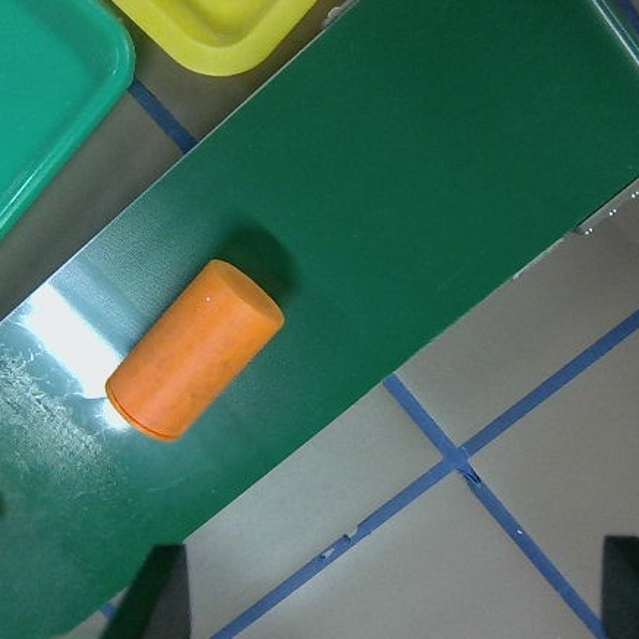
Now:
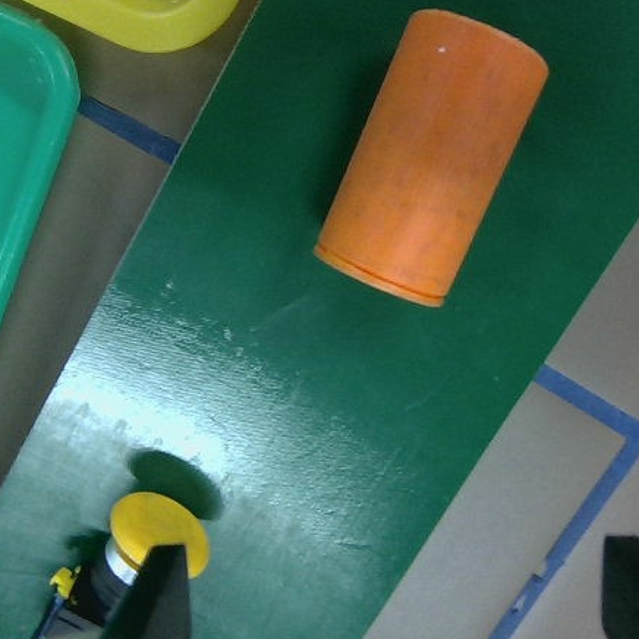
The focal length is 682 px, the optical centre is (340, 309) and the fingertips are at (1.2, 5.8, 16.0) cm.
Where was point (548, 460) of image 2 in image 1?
[382, 455]
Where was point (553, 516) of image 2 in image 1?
[372, 497]
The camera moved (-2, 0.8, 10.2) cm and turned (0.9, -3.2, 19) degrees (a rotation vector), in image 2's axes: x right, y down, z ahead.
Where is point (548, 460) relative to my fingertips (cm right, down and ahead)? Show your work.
In image 1: (382, 455)
Lens distortion: small
With the camera's turn undone = (382, 455) rotated by (-0.9, 3.2, -19) degrees = (468, 439)
Disparity in x = 468 - 548 = -80 px
Pixels from centre = 468 - 340 = 128 px
Depth = (focal length * move right - pixels from centre * move ahead) / disparity = (682 * (-2) - 128 * 10.2) / (-80) = (-1364 - 1305.6) / (-80) = -2669.6 / (-80) = 33.4 cm
Right of the camera = (x - centre x) * depth / focal length = (548 - 340) * 33.4 / 682 = 10.2 cm
Down from the camera = (y - centre y) * depth / focal length = (460 - 309) * 33.4 / 682 = 7.4 cm
From the fingertips = (right, down, depth) - fingertips = (10.2, 7.4, 33.4) - (1.2, 5.8, 16.0) = (9.0, 1.6, 17.4) cm
Between the fingers? no
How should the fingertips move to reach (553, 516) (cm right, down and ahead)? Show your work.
In image 1: (372, 497)
Lens distortion: small
With the camera's turn undone = (372, 497) rotated by (-0.9, 3.2, -19) degrees = (472, 482)
Disparity in x = 472 - 553 = -81 px
Pixels from centre = 472 - 340 = 132 px
Depth = (focal length * move right - pixels from centre * move ahead) / disparity = (682 * (-2) - 132 * 10.2) / (-81) = (-1364 - 1346.4) / (-81) = -2710.4 / (-81) = 33.5 cm
Right of the camera = (x - centre x) * depth / focal length = (553 - 340) * 33.5 / 682 = 10.5 cm
Down from the camera = (y - centre y) * depth / focal length = (516 - 309) * 33.5 / 682 = 10.2 cm
From the fingertips = (right, down, depth) - fingertips = (10.5, 10.2, 33.5) - (1.2, 5.8, 16.0) = (9.3, 4.4, 17.5) cm
Between the fingers? no
